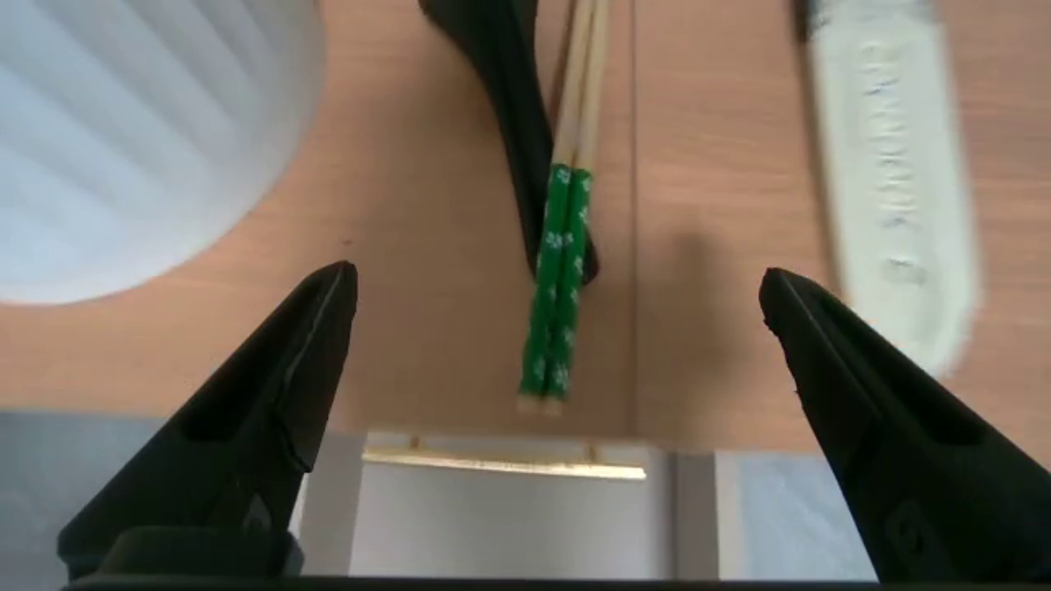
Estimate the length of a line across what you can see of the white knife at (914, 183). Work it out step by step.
True size ≈ 4.5 cm
Edges: (826, 196), (964, 177)
Size in pixels = sqrt((964 - 826)^2 + (196 - 177)^2) = 139 px
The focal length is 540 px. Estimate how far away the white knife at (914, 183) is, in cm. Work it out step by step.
Depth = focal length * true size / size in pixels = 540 * 4.5 / 139 = 17.5 cm
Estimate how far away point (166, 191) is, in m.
0.148
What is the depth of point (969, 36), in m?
0.213
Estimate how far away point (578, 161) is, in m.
0.186
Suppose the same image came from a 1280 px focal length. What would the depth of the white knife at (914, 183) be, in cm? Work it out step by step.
Depth = focal length * true size / size in pixels = 1280 * 4.5 / 139 = 41.4 cm
